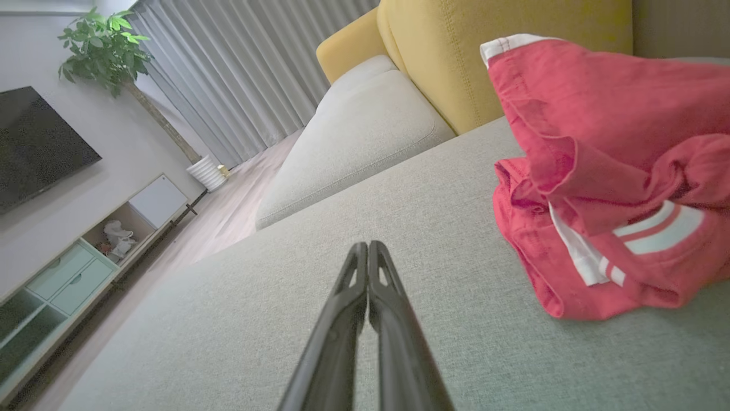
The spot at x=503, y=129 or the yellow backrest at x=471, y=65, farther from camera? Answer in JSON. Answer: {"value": "yellow backrest at x=471, y=65"}
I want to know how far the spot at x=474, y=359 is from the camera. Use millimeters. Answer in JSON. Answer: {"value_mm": 178}
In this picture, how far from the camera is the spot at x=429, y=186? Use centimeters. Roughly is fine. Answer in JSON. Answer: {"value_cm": 34}
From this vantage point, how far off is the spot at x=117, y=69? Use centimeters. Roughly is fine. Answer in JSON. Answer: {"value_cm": 271}
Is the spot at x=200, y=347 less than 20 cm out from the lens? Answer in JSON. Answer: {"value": false}
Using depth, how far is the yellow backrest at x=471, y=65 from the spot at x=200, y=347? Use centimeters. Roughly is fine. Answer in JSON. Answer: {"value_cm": 59}
